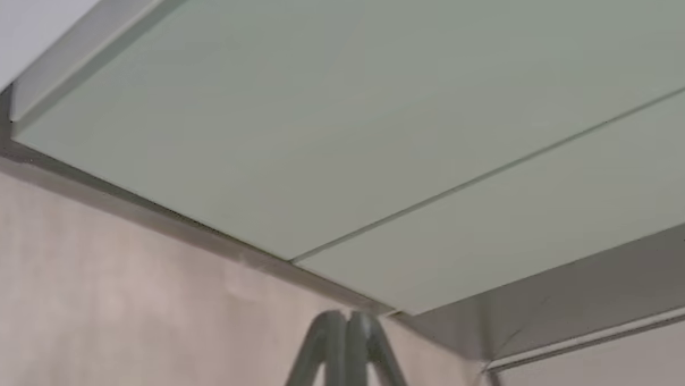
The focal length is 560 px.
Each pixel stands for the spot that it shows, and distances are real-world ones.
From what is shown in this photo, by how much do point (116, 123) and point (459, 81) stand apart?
312mm

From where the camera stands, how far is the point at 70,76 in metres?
0.477

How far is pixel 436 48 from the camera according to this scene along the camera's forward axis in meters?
0.476

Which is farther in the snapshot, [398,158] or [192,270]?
[192,270]

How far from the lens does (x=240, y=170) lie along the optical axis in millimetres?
611

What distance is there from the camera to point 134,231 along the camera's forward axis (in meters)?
0.755

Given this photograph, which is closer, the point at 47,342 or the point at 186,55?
the point at 186,55

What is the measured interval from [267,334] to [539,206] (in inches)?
18.90

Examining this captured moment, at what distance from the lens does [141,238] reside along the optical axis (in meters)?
0.761

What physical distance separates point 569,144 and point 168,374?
56.6 centimetres

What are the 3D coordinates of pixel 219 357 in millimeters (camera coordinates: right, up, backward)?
(-181, -239, -802)

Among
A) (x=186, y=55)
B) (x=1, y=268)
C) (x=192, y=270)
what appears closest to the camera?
(x=186, y=55)

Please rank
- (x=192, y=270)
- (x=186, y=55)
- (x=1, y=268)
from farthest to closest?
(x=192, y=270) → (x=1, y=268) → (x=186, y=55)

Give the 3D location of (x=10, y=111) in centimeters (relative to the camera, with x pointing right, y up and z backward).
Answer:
(-29.9, 7.2, -52.1)

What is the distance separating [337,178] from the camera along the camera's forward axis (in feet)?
2.103

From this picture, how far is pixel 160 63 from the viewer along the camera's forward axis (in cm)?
46.4

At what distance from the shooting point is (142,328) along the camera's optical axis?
0.699 metres

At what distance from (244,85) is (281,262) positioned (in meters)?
0.398

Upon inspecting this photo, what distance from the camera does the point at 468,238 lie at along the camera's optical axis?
82.8 cm

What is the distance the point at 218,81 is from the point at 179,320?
0.402m

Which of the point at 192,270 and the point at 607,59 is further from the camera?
the point at 192,270

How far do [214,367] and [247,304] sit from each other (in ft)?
0.461

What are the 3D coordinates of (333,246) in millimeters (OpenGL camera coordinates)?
(-13, -78, -808)
